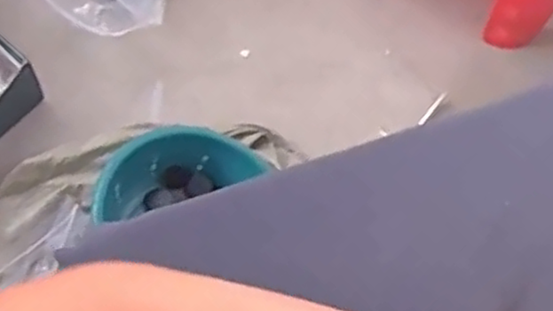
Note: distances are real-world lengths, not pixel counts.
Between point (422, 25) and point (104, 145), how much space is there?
1.696 feet

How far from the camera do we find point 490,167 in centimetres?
45.7

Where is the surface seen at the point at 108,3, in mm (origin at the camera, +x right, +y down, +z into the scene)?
(-244, -221, 993)

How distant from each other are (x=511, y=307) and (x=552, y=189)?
80 mm

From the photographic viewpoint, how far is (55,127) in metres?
0.99

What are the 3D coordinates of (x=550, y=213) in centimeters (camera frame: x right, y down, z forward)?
(16.6, 3.6, 45.0)

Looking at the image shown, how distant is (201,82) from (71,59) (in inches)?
7.63

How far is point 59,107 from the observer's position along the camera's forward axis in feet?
3.24

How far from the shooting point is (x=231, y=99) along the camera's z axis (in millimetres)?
1042

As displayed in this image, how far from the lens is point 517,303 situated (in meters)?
0.43

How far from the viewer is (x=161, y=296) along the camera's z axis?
30.6 cm

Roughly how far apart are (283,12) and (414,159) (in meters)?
0.66

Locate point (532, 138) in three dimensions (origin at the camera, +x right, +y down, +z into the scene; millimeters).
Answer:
(161, -11, 469)

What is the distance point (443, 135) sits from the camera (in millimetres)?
460

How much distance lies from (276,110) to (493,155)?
0.62m

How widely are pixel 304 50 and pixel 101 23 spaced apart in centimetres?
30.7

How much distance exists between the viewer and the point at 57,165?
2.876 feet

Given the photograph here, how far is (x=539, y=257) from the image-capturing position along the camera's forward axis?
0.44m
